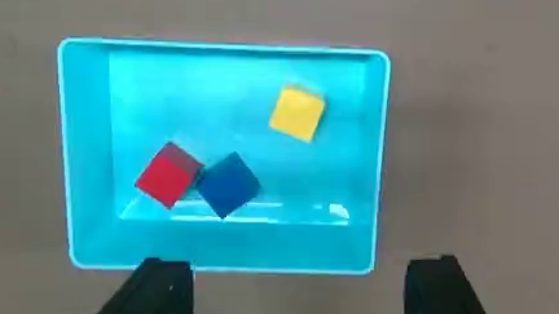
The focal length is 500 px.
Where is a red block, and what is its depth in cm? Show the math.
Pixel: (167, 178)
Opposite edges: (154, 196), (186, 152)
Span in the image = √((186 - 154)² + (196 - 152)²) = 54 px
Physical span ≈ 6.1 cm
Distance from the camera = focal length × physical span / span in the image = 500 × 6.1 / 54 = 56.5 cm
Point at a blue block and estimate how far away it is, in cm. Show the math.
Pixel: (228, 185)
Opposite edges: (205, 199), (250, 169)
Span in the image = √((250 - 205)² + (199 - 169)²) = 54 px
Physical span ≈ 6.1 cm
Distance from the camera = focal length × physical span / span in the image = 500 × 6.1 / 54 = 56.5 cm
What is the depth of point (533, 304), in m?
0.68
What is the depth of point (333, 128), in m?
0.60
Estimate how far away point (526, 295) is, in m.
0.67
